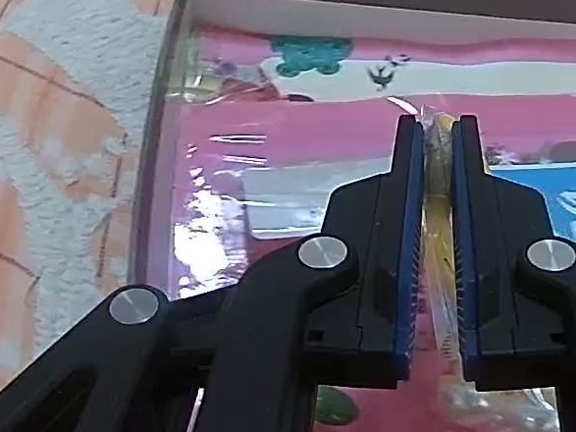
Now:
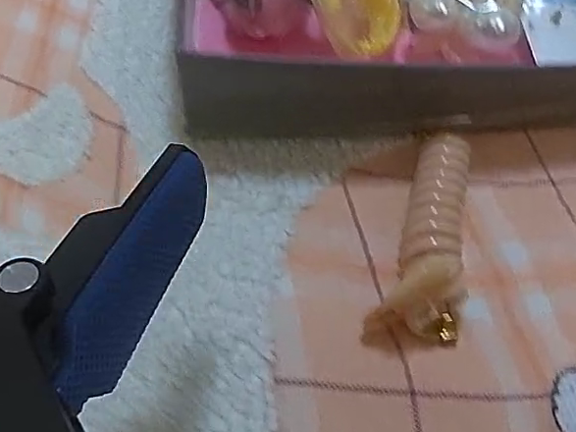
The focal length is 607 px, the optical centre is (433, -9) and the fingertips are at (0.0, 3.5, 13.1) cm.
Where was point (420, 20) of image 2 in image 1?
[450, 415]
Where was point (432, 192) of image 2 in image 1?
out of view
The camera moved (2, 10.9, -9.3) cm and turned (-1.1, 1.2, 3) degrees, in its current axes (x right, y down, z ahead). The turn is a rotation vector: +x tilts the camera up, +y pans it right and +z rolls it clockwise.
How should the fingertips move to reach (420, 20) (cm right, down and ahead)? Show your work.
Match in image 1: (450, 415)
Lens distortion: too large to triangulate
Depth ≈ 23.3 cm
Right of the camera = (x − centre x) × depth / focal length = (420 − 433) × 23.3 / 607 = -0.5 cm
Down from the camera = (y − centre y) × depth / focal length = (20 − (-9)) × 23.3 / 607 = 1.1 cm
From the fingertips = (right, down, depth) − fingertips = (-0.5, 1.1, 23.3) − (0.0, 3.5, 13.1) = (-0.5, -2.4, 10.2) cm
Is that point where the fingertips would close? no
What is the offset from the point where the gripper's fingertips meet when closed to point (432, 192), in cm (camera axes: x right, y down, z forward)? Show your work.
Match in image 1: out of view, so can't triangulate
Depth ≈ 17.7 cm
Right of the camera ≈ 0.0 cm
Down from the camera ≈ 6.1 cm
From the fingertips = (right, down, depth) − fingertips = (0.0, 6.1, 17.7) − (0.0, 3.5, 13.1) = (0.0, 2.6, 4.6) cm
Is that point where the fingertips would close? no
